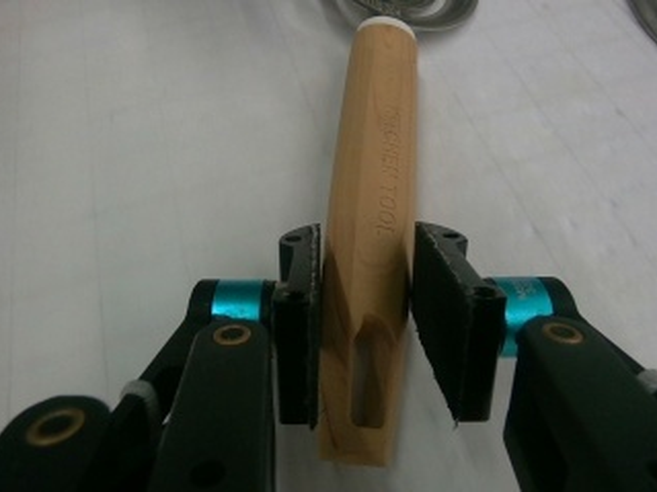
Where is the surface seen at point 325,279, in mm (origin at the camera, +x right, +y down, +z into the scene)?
(-1, 7, 89)

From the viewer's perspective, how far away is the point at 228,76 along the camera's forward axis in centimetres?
15.3

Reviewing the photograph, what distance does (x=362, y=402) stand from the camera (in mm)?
79

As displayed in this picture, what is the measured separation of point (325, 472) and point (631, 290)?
8.8cm

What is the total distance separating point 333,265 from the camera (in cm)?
8.8

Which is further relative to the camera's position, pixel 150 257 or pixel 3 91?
pixel 3 91

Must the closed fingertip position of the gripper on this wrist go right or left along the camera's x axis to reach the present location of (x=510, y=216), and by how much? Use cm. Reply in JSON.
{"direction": "right", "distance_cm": 4.3}

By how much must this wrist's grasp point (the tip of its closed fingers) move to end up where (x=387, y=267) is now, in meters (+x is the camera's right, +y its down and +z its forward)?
(0.004, -0.002, -0.027)

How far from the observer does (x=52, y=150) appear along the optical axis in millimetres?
140

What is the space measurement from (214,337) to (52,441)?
2.3 centimetres

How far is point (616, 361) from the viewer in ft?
0.192

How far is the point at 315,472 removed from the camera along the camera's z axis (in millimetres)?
96

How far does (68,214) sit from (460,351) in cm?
11.6

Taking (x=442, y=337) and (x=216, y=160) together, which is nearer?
(x=442, y=337)

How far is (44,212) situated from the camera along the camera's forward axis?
12.9cm

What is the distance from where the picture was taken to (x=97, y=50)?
0.161 meters

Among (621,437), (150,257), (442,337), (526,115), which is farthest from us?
(526,115)

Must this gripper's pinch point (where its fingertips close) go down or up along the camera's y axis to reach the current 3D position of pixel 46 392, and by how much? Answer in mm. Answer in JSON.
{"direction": "down", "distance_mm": 29}

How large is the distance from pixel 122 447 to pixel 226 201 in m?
0.087

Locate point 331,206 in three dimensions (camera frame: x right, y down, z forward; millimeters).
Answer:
(1, -8, 95)

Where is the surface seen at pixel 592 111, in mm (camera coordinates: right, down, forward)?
(84, -43, 142)

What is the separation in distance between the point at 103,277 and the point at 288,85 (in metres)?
0.085

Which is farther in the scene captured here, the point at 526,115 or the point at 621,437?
the point at 526,115

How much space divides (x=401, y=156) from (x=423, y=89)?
0.202 feet

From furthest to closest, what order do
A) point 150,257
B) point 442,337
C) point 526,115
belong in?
point 526,115
point 150,257
point 442,337

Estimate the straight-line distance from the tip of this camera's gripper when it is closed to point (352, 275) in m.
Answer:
0.028

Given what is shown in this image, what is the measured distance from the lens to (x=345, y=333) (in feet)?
0.266
